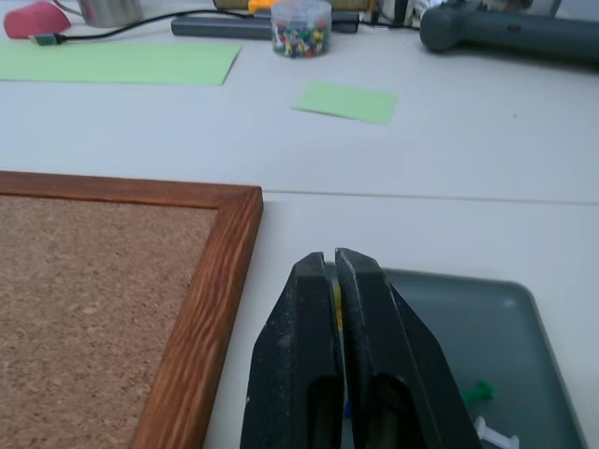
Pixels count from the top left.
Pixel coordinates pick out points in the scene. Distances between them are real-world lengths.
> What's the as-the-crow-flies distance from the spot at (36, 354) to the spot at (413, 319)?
0.136 m
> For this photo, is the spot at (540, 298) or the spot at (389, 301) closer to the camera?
The spot at (389, 301)
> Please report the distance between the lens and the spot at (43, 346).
0.136 m
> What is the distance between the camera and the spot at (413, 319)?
0.070 m
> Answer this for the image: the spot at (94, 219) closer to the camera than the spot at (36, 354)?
No
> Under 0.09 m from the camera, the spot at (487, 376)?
No
